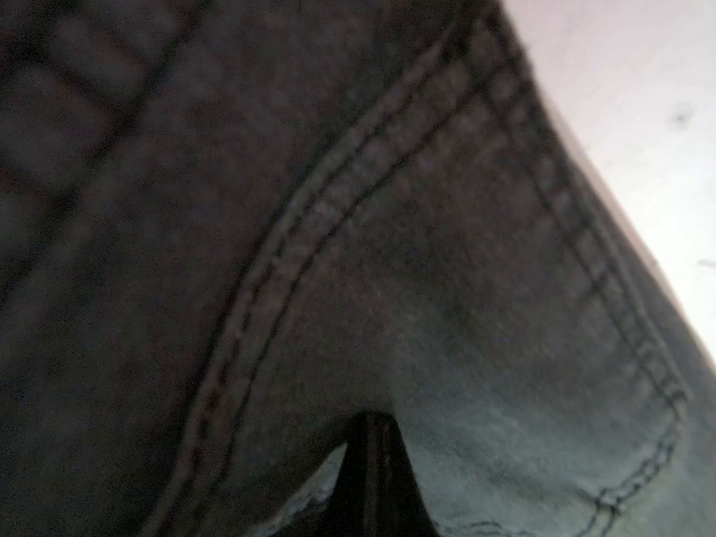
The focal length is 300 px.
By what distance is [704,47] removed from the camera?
0.064m

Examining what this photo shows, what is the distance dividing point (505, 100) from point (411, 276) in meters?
0.046

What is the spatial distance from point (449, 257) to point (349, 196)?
0.032 m

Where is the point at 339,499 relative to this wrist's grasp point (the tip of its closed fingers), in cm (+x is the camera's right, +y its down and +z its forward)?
(-1.0, -0.4, -3.2)

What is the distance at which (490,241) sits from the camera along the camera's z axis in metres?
0.082

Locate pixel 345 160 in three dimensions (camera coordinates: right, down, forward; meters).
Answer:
(-0.003, -0.023, 0.069)

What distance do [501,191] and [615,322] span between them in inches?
2.51

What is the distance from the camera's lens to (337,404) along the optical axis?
8.6 cm

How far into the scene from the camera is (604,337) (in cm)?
9.8

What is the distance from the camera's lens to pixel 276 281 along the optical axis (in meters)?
0.073

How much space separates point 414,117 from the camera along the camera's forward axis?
68mm

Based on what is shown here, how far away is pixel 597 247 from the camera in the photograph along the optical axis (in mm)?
87

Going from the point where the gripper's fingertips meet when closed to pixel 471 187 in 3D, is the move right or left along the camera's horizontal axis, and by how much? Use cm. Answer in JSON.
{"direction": "right", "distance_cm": 2.4}

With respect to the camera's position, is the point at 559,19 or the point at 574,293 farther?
the point at 574,293

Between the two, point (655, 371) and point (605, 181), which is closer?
point (605, 181)

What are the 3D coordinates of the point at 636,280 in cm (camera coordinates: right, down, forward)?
(9.0, 0.4, 9.1)

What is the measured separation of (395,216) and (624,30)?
6.4 cm

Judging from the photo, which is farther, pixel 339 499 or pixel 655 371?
pixel 655 371

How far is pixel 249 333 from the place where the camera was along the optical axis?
74mm

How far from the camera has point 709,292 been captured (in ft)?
0.312

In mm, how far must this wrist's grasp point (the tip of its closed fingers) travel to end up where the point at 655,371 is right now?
108

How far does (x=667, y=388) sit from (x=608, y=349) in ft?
0.131

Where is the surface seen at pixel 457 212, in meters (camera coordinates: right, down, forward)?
(0.026, -0.014, 0.078)

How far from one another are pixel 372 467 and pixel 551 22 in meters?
0.103
